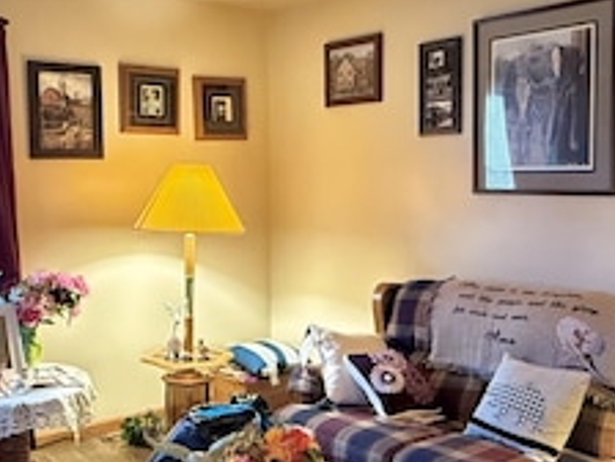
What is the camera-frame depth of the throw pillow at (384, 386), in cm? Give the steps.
Opposite edges: (354, 381), (430, 381)
Real span parallel to the image plane ~ 32.5 cm
Apparent span = 430 - 354 = 76 px
Focal length ~ 750 px
Distance from the camera = focal length * real span / apparent span = 750 * 32.5 / 76 = 320.7 cm
